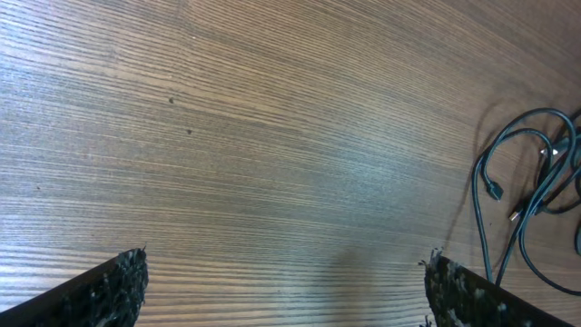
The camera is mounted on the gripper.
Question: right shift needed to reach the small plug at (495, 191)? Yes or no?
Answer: yes

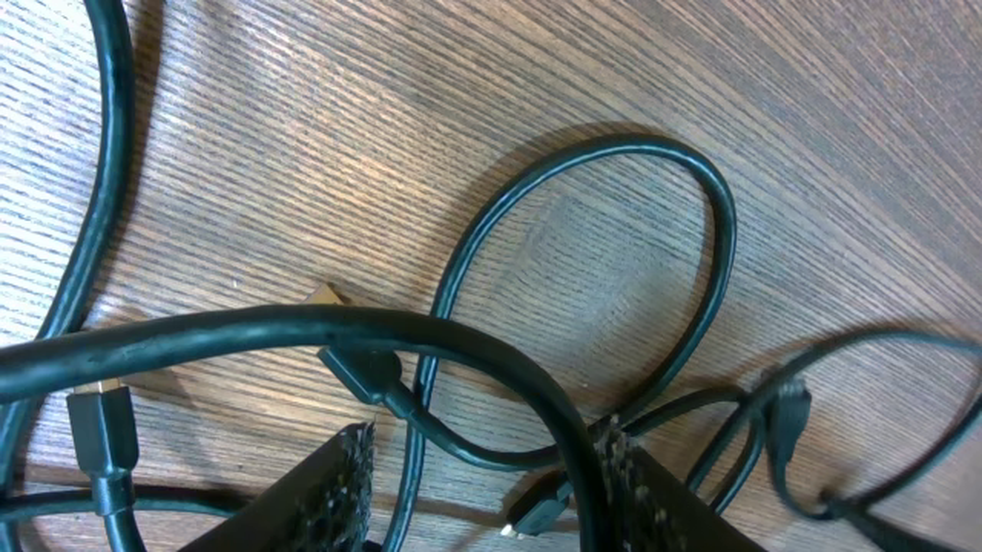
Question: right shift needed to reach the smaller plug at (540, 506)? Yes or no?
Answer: yes

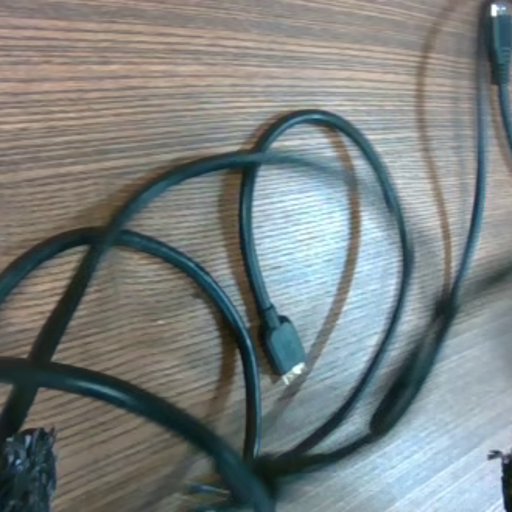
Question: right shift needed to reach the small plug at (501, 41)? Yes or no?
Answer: yes

